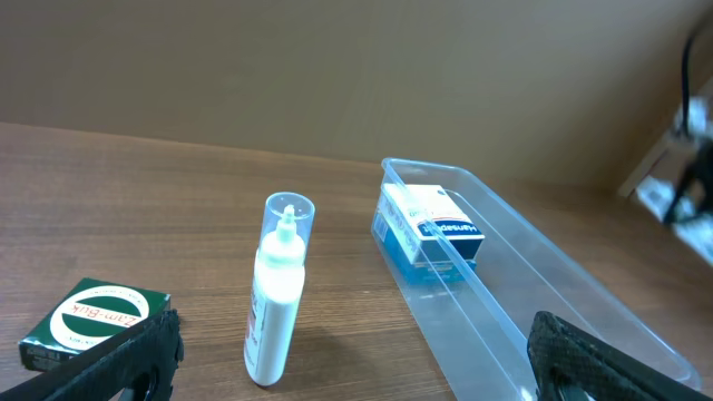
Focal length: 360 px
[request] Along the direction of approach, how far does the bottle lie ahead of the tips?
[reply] ~10.3cm
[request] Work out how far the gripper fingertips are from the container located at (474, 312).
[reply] ~20.4cm
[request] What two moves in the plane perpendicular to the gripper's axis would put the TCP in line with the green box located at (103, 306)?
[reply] 17.9cm to the left, 10.6cm down
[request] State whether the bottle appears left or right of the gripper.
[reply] left
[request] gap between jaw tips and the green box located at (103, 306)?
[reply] ~24.2cm
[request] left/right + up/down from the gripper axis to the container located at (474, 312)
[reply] 8.8cm to the right, 12.2cm down
